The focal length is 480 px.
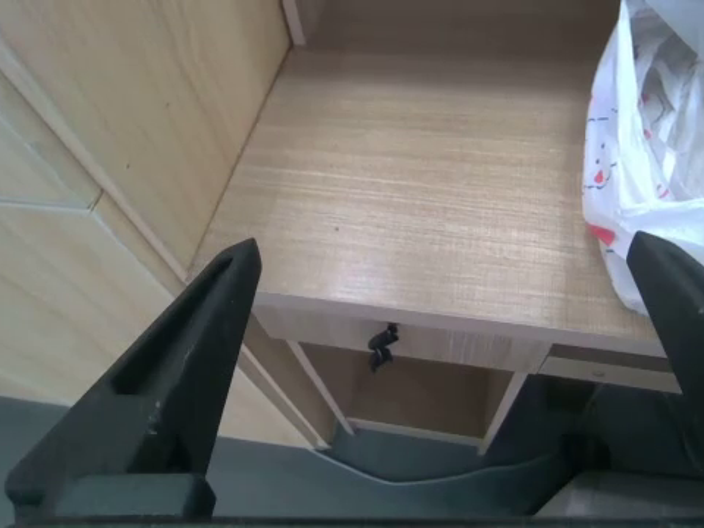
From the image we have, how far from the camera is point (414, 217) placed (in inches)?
15.69

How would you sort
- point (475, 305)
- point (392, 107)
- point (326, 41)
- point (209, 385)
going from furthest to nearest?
point (326, 41), point (392, 107), point (475, 305), point (209, 385)

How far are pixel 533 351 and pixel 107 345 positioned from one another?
43.0cm

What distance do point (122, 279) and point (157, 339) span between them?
313 mm

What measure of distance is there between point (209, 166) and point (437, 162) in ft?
0.639

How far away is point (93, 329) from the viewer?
48.8cm

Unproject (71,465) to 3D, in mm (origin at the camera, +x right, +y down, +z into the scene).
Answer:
(-40, 29, 72)

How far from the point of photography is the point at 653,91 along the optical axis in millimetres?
418

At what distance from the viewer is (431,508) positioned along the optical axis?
870 millimetres

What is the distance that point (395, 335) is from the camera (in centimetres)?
39.5

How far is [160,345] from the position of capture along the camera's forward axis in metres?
0.096

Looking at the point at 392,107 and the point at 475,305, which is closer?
the point at 475,305

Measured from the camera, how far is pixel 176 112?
0.360 m

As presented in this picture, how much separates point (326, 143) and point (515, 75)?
0.204 meters

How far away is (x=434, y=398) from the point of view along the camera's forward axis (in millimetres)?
866

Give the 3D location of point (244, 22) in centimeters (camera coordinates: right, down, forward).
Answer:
(-9.3, -21.1, 43.2)

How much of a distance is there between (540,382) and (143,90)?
0.889 metres

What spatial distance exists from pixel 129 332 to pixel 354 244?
0.799 ft

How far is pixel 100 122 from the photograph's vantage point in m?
0.291

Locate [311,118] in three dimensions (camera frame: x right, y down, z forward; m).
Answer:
(-0.038, -0.141, 0.474)

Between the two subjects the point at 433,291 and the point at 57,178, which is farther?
the point at 433,291

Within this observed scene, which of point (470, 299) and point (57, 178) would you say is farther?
point (470, 299)

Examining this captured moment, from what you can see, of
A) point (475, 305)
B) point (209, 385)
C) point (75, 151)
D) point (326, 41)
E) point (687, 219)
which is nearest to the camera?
point (209, 385)
